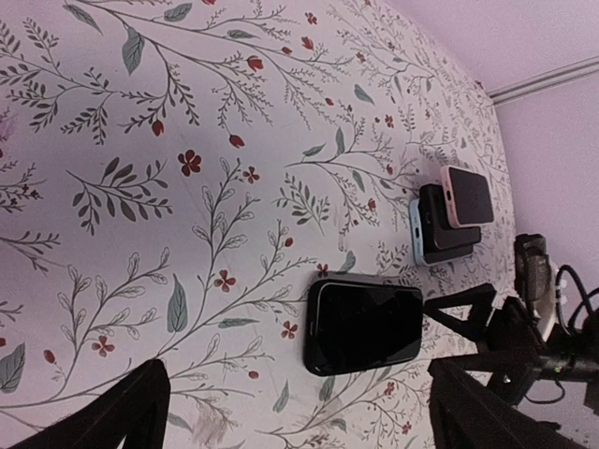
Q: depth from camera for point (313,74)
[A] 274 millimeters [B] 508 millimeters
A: [A] 274 millimeters
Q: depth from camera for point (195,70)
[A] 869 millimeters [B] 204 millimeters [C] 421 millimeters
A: [B] 204 millimeters
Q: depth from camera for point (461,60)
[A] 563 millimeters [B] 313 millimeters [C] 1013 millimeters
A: [A] 563 millimeters
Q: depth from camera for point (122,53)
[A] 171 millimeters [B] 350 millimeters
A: [A] 171 millimeters
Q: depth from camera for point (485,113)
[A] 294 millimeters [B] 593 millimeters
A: [B] 593 millimeters
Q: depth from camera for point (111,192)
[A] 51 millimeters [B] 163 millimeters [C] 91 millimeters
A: [B] 163 millimeters
